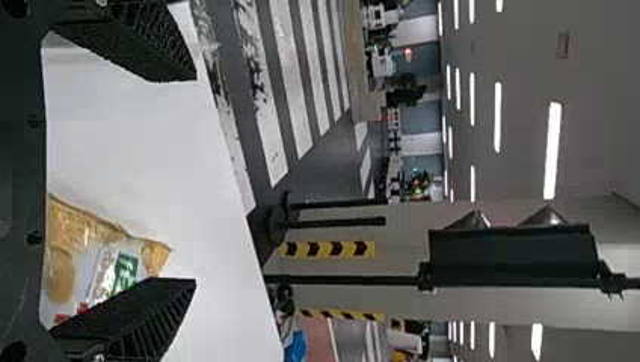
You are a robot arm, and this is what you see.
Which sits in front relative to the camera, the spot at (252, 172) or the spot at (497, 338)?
The spot at (252, 172).
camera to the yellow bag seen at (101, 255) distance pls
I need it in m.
0.36 m.
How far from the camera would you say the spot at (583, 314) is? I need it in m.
2.24 m.
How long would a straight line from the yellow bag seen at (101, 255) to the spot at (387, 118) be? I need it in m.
14.07 m.
